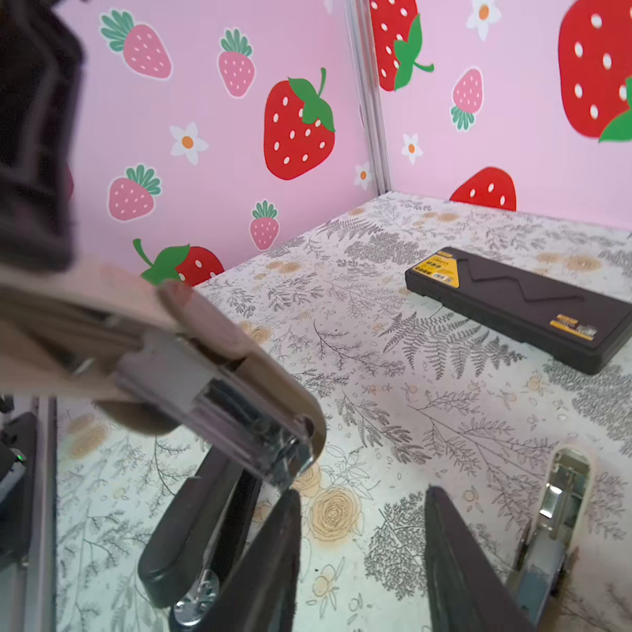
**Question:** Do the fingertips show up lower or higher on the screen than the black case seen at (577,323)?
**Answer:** lower

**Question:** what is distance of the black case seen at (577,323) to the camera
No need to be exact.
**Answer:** roughly 13 inches

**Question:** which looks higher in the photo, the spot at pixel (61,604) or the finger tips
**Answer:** the finger tips

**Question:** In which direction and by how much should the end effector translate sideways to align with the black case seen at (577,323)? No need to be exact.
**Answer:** 8 inches to the right

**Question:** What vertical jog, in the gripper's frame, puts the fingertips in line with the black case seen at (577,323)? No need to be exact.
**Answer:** 3 inches down

